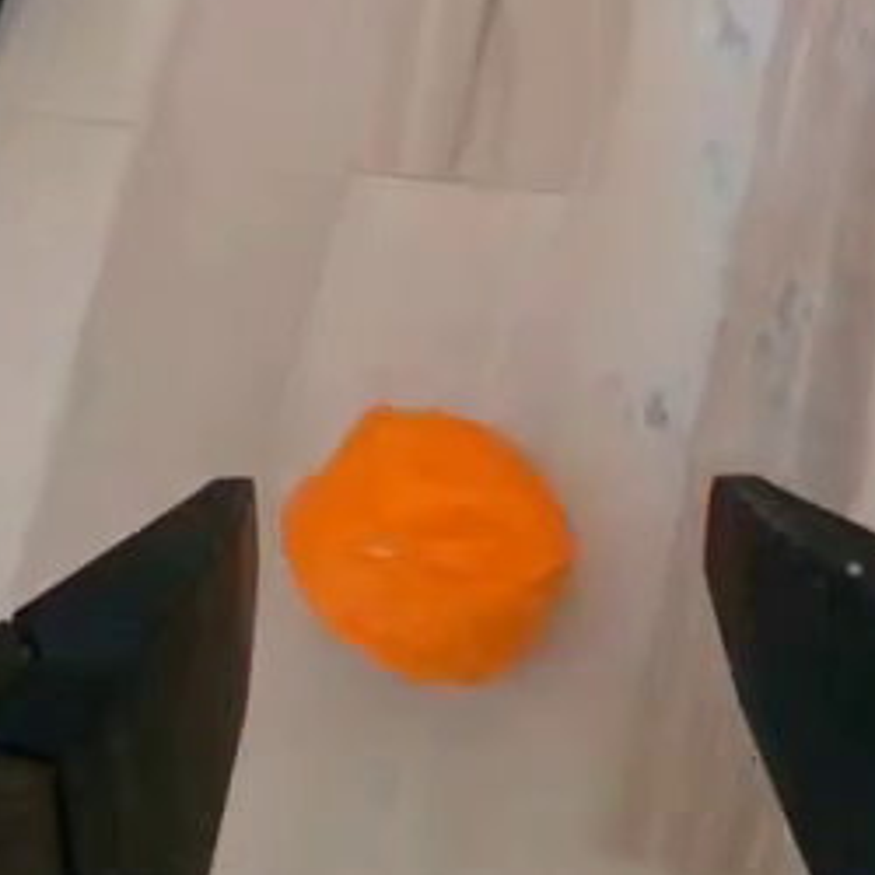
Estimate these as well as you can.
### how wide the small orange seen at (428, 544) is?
~3.9cm

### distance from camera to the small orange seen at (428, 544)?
~16.0cm

